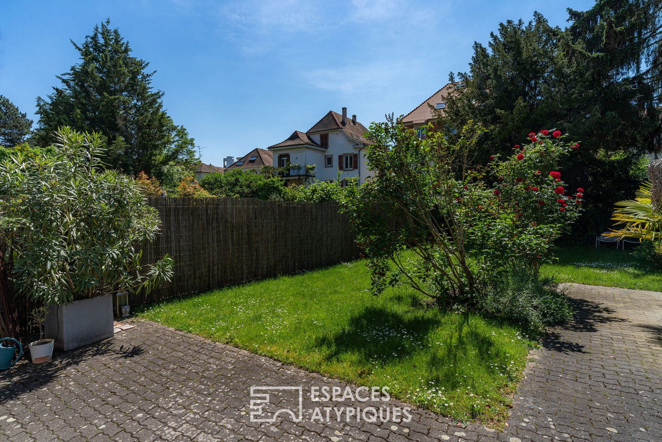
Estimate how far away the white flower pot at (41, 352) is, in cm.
394.3
